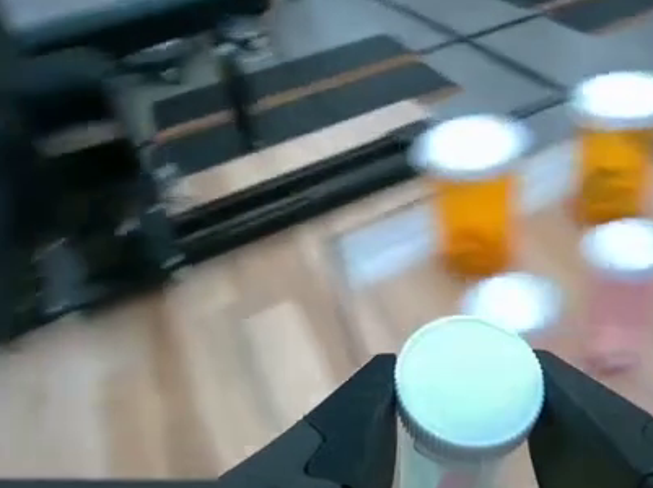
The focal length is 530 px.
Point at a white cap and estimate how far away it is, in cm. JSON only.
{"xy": [468, 374], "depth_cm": 9.1}
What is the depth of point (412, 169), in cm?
59.2
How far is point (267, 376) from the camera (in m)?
0.423
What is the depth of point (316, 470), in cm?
6.1
